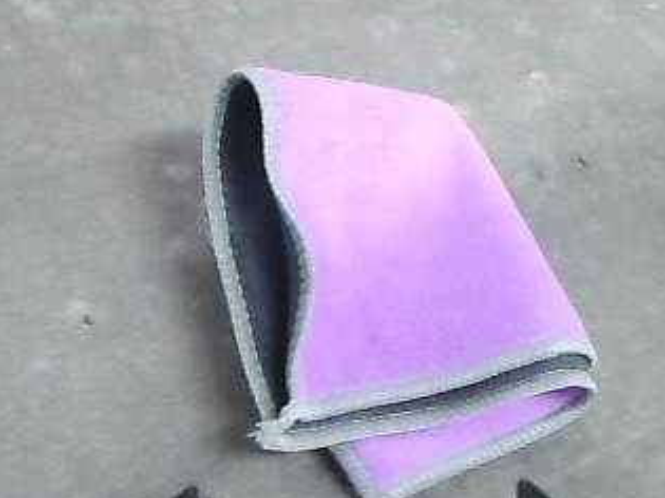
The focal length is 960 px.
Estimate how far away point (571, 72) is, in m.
0.436
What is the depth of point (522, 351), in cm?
32.1
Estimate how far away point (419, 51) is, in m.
0.418
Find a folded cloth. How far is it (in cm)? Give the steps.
Position in the image: (395, 279)
Opposite edges: (275, 69), (458, 473)
Apparent size = √((458 - 275)² + (473 - 69)²) = 444 px
Physical size ≈ 14.8 cm
Depth = focal length × physical size / apparent size = 960 × 14.8 / 444 = 32.0 cm
